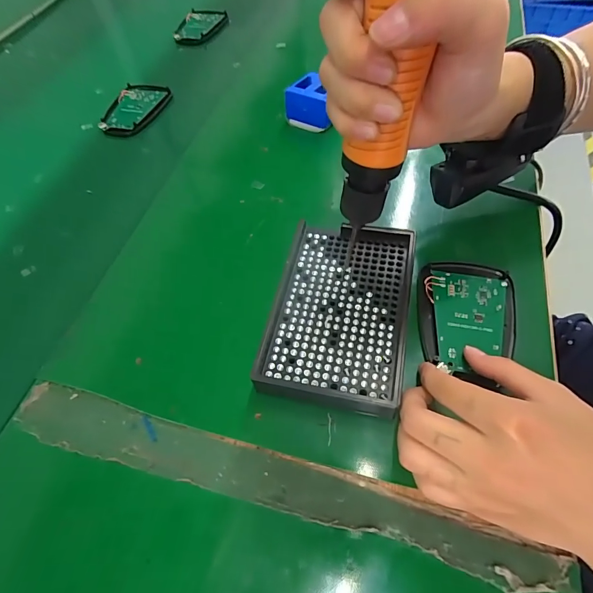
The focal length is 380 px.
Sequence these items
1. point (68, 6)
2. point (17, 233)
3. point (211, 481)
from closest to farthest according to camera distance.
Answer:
point (211, 481) < point (17, 233) < point (68, 6)

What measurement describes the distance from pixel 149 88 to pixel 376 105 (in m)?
0.411

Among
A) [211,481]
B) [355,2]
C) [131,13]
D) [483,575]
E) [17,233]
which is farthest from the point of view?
[131,13]

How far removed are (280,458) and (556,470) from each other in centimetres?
14.0

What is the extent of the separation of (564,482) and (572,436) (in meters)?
0.020

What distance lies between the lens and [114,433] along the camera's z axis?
24.1cm

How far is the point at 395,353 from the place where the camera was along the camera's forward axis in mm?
239

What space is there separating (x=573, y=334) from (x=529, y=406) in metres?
0.270

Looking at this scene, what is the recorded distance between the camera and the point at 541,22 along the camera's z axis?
1358mm

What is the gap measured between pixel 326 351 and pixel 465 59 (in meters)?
0.169

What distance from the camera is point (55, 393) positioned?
26.0 centimetres

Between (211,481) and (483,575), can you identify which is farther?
(211,481)

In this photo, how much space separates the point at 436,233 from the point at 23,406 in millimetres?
346

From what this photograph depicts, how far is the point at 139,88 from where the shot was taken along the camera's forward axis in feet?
1.547

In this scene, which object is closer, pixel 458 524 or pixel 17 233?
pixel 458 524

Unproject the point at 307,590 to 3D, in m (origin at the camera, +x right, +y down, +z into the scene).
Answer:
(0.005, 0.147, 0.188)

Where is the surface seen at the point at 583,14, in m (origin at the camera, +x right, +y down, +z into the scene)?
(1.018, -0.999, 1.330)

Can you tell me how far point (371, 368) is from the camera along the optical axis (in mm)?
235

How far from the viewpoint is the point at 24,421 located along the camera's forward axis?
25.0cm

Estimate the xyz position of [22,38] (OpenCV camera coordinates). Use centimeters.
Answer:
(-41.7, -39.2, 57.1)

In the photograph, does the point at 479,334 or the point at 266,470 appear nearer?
the point at 266,470

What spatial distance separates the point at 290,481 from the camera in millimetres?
216

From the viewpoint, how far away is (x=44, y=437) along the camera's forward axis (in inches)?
9.58
